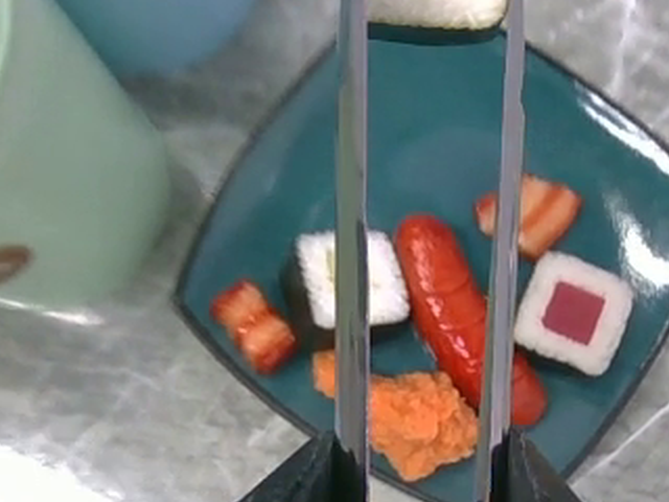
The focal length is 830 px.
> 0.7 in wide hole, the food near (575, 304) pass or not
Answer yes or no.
No.
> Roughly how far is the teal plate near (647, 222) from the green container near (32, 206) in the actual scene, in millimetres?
233 mm.
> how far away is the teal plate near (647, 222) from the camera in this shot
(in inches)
13.7 in.
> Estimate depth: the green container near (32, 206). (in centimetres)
24.0 cm.
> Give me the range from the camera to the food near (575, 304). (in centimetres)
32.6 cm.
